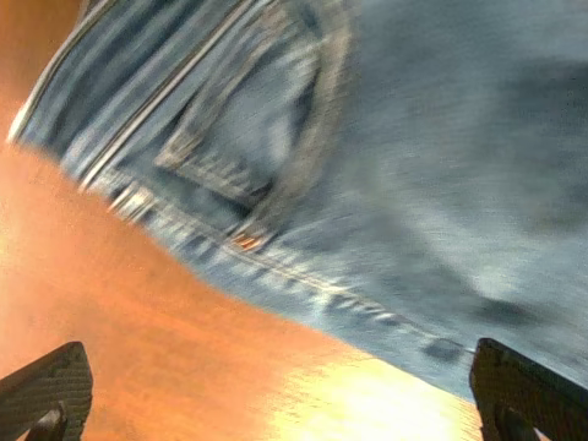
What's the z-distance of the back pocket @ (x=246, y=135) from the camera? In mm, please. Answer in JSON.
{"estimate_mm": 181}
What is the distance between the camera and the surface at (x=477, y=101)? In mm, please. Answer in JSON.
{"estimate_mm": 192}
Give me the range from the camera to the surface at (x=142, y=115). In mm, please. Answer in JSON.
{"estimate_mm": 158}
